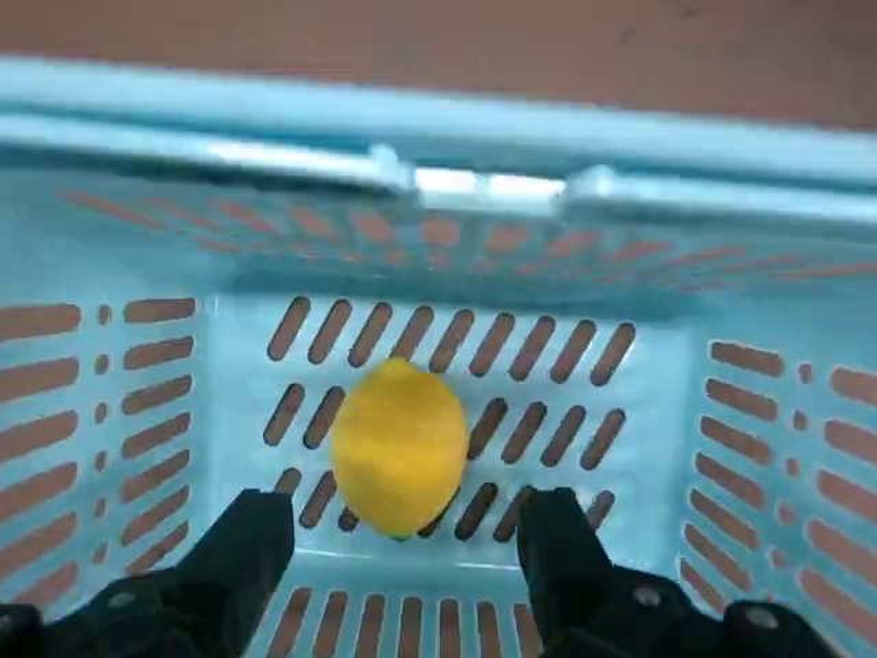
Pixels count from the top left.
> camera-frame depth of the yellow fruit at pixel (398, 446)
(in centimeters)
23.5 cm
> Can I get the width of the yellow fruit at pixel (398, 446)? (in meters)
0.066 m
